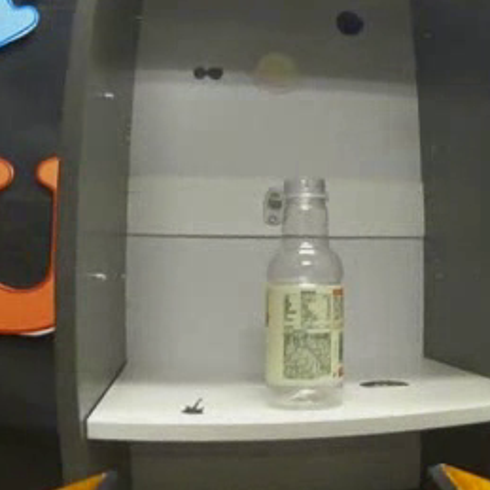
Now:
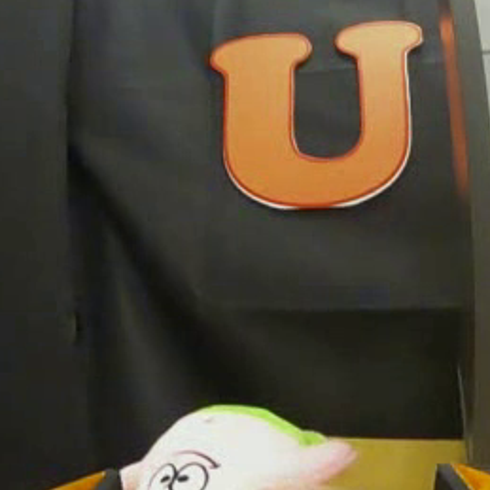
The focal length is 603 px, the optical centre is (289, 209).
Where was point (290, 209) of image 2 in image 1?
out of view
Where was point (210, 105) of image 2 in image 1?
out of view
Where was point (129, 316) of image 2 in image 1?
out of view
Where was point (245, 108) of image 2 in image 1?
out of view
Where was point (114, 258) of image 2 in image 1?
out of view
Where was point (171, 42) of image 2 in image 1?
out of view
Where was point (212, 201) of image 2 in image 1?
out of view
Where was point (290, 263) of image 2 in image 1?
out of view
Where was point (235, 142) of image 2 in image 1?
out of view
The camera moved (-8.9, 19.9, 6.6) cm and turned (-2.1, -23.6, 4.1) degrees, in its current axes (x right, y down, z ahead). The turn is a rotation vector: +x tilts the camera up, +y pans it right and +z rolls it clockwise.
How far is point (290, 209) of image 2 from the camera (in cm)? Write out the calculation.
In image 1: out of view, so can't triangulate
Estimated depth ~ 86.2 cm
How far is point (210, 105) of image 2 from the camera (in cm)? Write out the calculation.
In image 1: out of view, so can't triangulate
Estimated depth ~ 92.6 cm
